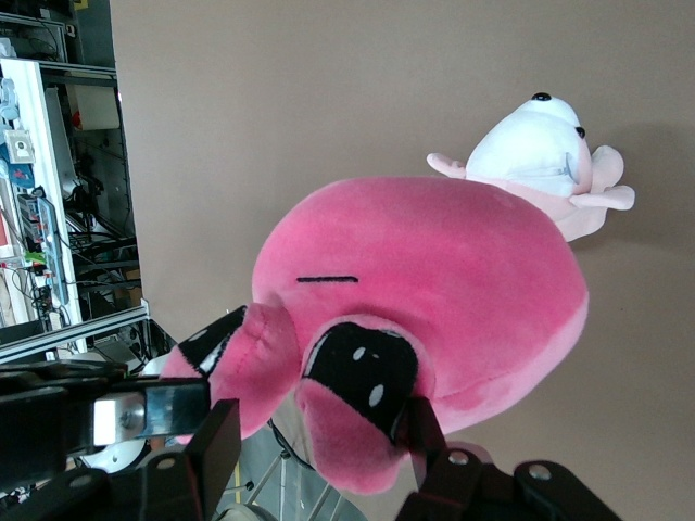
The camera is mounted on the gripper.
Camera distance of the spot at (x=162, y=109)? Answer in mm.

approximately 1088 millimetres

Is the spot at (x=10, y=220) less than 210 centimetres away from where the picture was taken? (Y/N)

N

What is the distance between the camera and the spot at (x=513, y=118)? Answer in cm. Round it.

approximately 35 centimetres

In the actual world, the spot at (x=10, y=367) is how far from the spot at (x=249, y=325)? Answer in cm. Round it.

approximately 9 centimetres

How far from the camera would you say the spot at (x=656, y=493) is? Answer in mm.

approximately 472 millimetres

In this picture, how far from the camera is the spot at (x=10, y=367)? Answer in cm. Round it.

approximately 15 centimetres

